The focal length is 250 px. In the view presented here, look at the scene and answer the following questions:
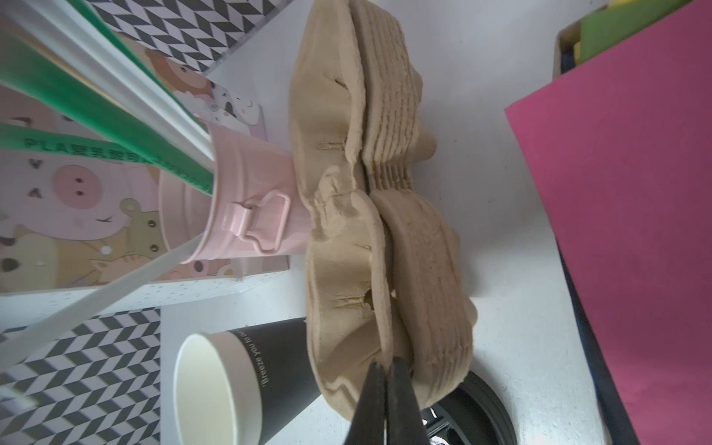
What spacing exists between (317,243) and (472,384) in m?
0.125

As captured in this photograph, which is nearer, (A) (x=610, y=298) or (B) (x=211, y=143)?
(A) (x=610, y=298)

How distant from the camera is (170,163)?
122 mm

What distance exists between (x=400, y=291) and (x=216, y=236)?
0.403 feet

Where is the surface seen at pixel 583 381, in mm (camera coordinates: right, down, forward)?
(115, 78, 139)

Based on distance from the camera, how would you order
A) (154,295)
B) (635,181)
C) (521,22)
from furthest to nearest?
(154,295) → (521,22) → (635,181)

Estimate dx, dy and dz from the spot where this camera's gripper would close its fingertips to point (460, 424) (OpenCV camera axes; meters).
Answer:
(0.049, 0.053, 0.049)

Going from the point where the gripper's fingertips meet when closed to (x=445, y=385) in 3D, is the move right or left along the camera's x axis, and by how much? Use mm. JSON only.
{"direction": "right", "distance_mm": 28}

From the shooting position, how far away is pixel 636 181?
87mm

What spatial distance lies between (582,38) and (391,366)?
0.137 m

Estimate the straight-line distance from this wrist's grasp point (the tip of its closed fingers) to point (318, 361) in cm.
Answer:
5.0

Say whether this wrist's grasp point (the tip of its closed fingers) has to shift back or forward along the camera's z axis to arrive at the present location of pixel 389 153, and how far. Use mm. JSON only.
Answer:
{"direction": "forward", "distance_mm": 27}

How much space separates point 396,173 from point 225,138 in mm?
101

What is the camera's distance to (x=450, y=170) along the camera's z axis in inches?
6.96

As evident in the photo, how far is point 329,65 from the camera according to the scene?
0.153m

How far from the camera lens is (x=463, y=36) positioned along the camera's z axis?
176mm

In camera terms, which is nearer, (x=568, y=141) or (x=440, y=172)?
(x=568, y=141)

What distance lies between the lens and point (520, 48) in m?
0.157

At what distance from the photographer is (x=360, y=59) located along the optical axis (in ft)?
0.372

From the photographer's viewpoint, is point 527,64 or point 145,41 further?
point 145,41

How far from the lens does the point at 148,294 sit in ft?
0.656

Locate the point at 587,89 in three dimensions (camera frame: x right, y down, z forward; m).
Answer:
(0.077, -0.049, 0.091)

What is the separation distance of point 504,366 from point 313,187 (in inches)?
6.47

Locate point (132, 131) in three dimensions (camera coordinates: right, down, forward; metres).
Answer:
(-0.104, -0.040, 0.106)

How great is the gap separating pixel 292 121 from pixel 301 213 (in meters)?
0.059

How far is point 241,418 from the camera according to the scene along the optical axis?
140 millimetres

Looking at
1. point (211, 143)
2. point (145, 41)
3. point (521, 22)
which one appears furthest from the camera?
point (145, 41)
